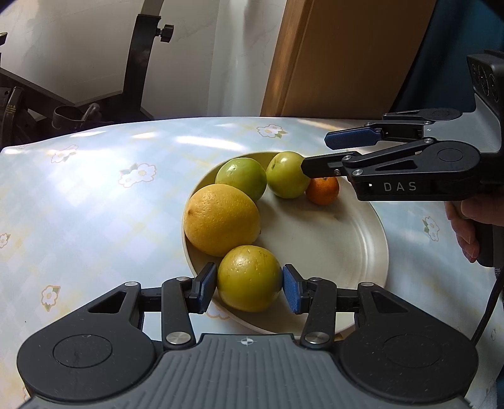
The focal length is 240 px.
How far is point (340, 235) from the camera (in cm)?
23.4
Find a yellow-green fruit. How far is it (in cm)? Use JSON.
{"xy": [248, 277], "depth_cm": 14.2}
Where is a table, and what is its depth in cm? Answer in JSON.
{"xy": [94, 204], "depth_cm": 21.3}
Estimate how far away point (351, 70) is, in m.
0.357
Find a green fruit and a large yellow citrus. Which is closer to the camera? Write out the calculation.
Green fruit: pixel (242, 179), depth ≈ 20.4 cm
Large yellow citrus: pixel (220, 221), depth ≈ 16.2 cm
Compare the depths: 16.2 < 20.4
Closer: large yellow citrus
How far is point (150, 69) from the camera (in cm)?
72.4
